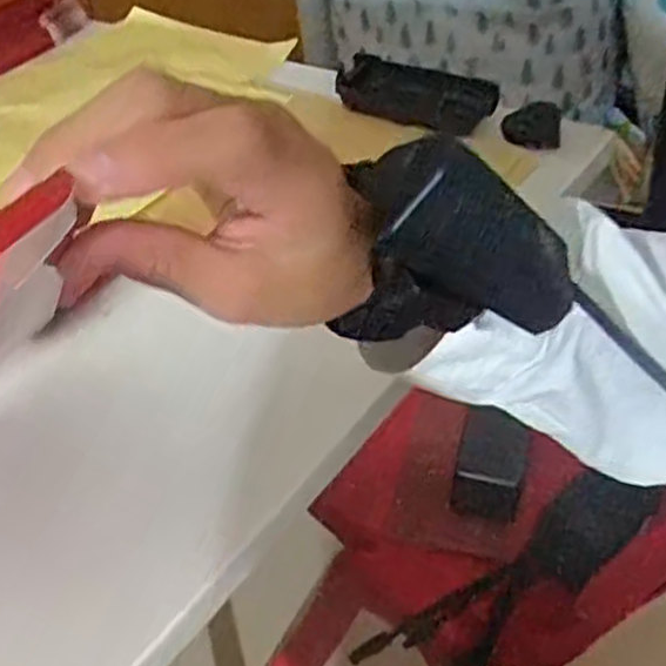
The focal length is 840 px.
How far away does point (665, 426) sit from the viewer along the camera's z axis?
1.054 feet

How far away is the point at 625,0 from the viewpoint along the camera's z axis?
135.4cm

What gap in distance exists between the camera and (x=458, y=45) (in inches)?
55.45

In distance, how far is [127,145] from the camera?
18.4 cm

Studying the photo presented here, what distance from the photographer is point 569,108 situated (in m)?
1.416

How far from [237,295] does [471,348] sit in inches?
3.42

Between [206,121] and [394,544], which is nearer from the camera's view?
[206,121]

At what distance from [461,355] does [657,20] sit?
53.63 inches

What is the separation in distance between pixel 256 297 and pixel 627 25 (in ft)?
4.465

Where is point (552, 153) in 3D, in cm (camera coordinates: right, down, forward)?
(14.6, -12.0, 55.5)

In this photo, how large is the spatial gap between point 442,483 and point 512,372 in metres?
0.386

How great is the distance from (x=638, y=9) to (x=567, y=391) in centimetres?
129.1

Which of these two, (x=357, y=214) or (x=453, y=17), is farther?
(x=453, y=17)

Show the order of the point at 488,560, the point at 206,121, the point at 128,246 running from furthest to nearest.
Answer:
the point at 488,560 > the point at 128,246 > the point at 206,121

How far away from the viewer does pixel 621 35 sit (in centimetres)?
140.9

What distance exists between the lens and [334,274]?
0.251 metres

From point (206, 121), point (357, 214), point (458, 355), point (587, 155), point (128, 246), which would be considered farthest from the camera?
point (587, 155)

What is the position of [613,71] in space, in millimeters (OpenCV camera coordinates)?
(444, -415, 1322)

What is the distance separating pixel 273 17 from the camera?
1.359 metres

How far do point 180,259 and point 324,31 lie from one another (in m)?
1.319

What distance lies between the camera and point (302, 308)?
0.254 m

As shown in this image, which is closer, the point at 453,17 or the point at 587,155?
the point at 587,155

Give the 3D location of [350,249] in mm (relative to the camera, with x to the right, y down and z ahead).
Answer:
(5, -25, 248)
